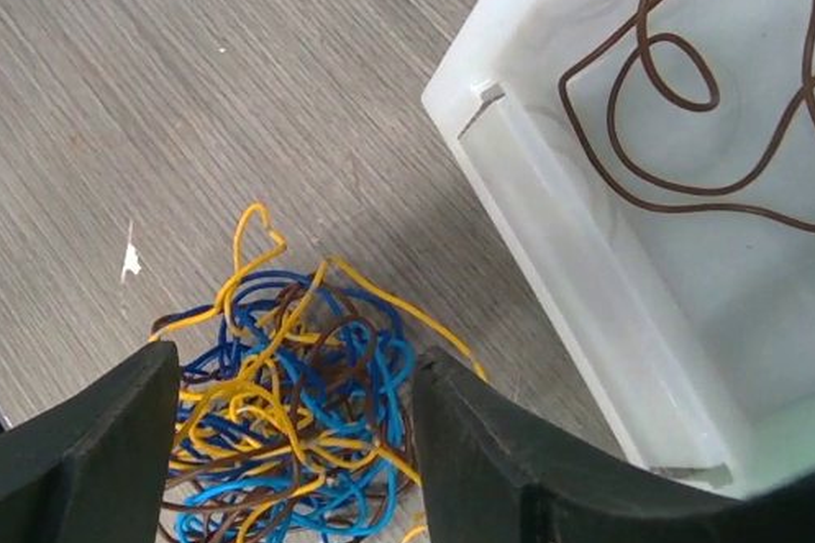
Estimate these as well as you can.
- Are my fingertips within 6 centimeters of the white bin at pixel 769,368? Write 1 for yes and 0 for no.
- 0
